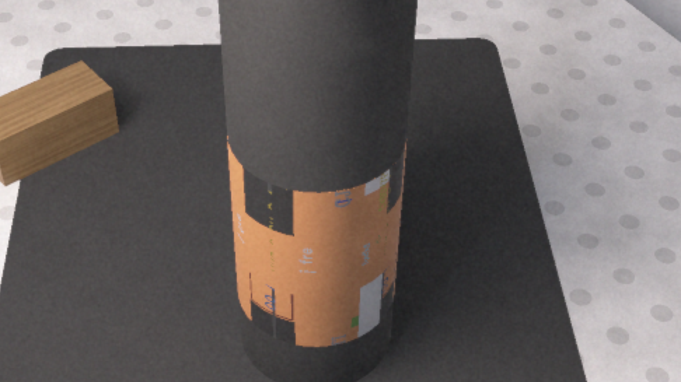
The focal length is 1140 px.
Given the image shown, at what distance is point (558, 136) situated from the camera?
31.26 inches

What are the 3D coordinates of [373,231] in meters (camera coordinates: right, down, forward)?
(0.016, 0.020, 0.558)

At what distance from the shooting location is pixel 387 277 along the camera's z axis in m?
0.599

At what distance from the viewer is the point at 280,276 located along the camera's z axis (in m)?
0.571

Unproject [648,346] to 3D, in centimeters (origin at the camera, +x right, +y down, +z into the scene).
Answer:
(18.0, 9.1, 66.2)

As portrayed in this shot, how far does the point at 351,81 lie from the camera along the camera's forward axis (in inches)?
19.01

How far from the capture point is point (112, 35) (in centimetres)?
86.7

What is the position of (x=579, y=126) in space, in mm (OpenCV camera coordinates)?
(168, -45, 802)

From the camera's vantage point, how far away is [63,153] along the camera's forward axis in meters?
0.763

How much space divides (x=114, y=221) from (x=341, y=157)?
10.21 inches

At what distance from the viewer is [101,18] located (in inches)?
34.74

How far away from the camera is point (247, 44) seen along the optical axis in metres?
0.480

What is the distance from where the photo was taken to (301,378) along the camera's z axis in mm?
626
